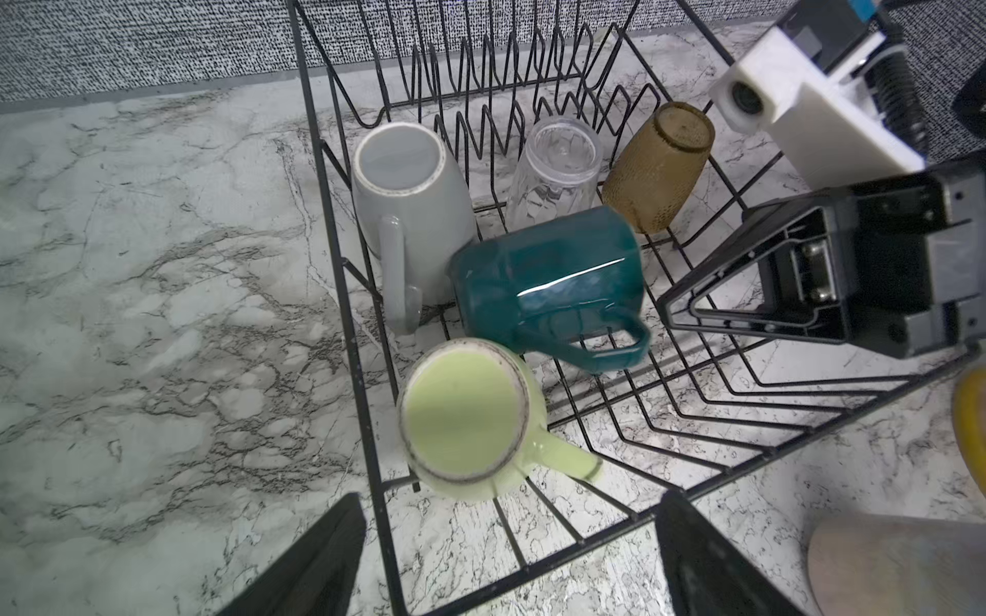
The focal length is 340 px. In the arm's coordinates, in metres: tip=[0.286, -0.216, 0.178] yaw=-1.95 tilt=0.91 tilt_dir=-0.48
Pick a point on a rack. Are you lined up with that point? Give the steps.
Rack: at (727, 418)
Spot straight below the gripper: (493, 502)
Offset right in the picture ≈ 0.206 m
Offset up in the picture ≈ 0.051 m
Picture right, in the arm's axes = (cos(yaw), sin(yaw)) = (cos(-1.95), sin(-1.95)) = (-0.370, -0.929)
Picture up, in the arm's axes = (-sin(yaw), cos(yaw)) = (0.929, -0.370)
Move = offset right × picture right + offset up × picture up = 0.206 × (-0.370, -0.929) + 0.051 × (0.929, -0.370) = (-0.029, -0.210) m
Target = tip + move = (0.286, -0.216) + (-0.029, -0.210) = (0.257, -0.426) m
Length of the move = √((-0.029)² + (-0.210)²) = 0.212 m
Lined up (within 0.02 m)? 0.212 ≥ 0.02, so no
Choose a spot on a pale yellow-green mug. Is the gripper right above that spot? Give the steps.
Pale yellow-green mug: at (477, 439)
Spot straight below the gripper: (493, 502)
Offset right in the picture ≈ -0.007 m
Offset up in the picture ≈ 0.020 m
Picture right, in the arm's axes = (cos(yaw), sin(yaw)) = (cos(-1.95), sin(-1.95)) = (-0.370, -0.929)
Picture up, in the arm's axes = (-sin(yaw), cos(yaw)) = (0.929, -0.370)
Move = offset right × picture right + offset up × picture up = -0.007 × (-0.370, -0.929) + 0.020 × (0.929, -0.370) = (0.021, -0.001) m
Target = tip + move = (0.286, -0.216) + (0.021, -0.001) = (0.307, -0.217) m
Length of the move = √(0.021² + (-0.001)²) = 0.021 m
Lined up (within 0.02 m)? 0.021 ≥ 0.02, so no
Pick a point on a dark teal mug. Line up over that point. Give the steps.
Dark teal mug: at (549, 283)
Spot straight below the gripper: (493, 502)
Offset right in the picture ≈ 0.032 m
Offset up in the picture ≈ 0.097 m
Picture right, in the arm's axes = (cos(yaw), sin(yaw)) = (cos(-1.95), sin(-1.95)) = (-0.370, -0.929)
Picture up, in the arm's axes = (-sin(yaw), cos(yaw)) = (0.929, -0.370)
Move = offset right × picture right + offset up × picture up = 0.032 × (-0.370, -0.929) + 0.097 × (0.929, -0.370) = (0.078, -0.066) m
Target = tip + move = (0.286, -0.216) + (0.078, -0.066) = (0.364, -0.282) m
Length of the move = √(0.078² + (-0.066)²) = 0.102 m
Lined up already (within 0.02 m)? 0.102 ≥ 0.02, so no
